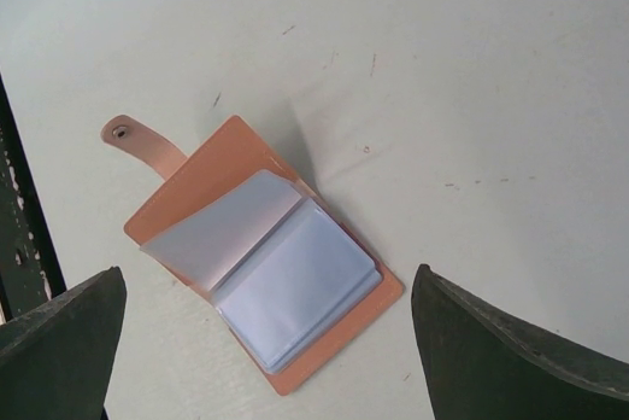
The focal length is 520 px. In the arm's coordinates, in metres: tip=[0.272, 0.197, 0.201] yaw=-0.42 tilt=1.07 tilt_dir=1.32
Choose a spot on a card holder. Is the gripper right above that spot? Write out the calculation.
Card holder: at (240, 229)
Spot straight below the gripper: (357, 293)
Gap right in the picture ≈ -0.073 m
Gap up in the picture ≈ 0.042 m
Picture right, in the arm's axes = (cos(yaw), sin(yaw)) = (cos(-0.42), sin(-0.42)) = (0.913, -0.408)
Picture up, in the arm's axes = (-sin(yaw), cos(yaw)) = (0.408, 0.913)
Move = gap right × picture right + gap up × picture up = -0.073 × (0.913, -0.408) + 0.042 × (0.408, 0.913) = (-0.050, 0.068) m
New position = tip + move = (0.272, 0.197) + (-0.050, 0.068) = (0.222, 0.265) m
Distance to move = √((-0.050)² + 0.068²) = 0.084 m
Lined up (within 0.02 m)? 0.084 ≥ 0.02, so no
